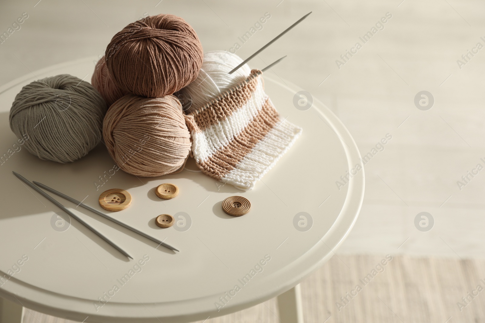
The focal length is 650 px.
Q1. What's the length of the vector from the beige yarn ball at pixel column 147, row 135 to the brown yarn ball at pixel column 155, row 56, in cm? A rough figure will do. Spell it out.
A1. Eight centimetres

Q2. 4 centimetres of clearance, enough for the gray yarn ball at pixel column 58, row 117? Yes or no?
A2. No

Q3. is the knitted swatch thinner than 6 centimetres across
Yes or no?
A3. No

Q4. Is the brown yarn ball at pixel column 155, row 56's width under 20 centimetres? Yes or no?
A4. Yes

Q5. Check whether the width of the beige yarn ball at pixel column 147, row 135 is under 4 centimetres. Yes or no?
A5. No

